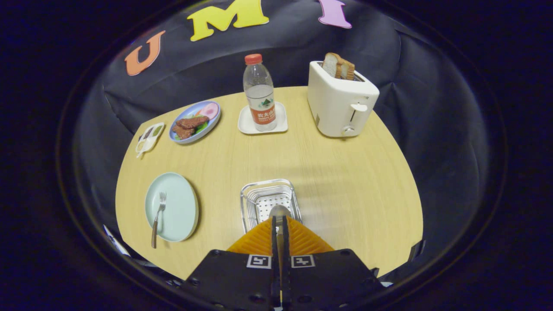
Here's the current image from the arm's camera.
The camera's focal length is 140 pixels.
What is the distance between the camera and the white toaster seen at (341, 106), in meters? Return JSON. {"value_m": 0.233}
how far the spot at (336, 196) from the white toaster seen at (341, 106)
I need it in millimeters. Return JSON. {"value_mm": 210}
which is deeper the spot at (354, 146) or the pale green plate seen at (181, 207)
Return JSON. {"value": "spot at (354, 146)"}
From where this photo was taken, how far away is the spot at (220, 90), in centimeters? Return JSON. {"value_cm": 55.4}
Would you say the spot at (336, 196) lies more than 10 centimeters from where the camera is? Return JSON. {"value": true}
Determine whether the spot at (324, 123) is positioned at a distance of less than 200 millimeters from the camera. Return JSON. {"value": false}
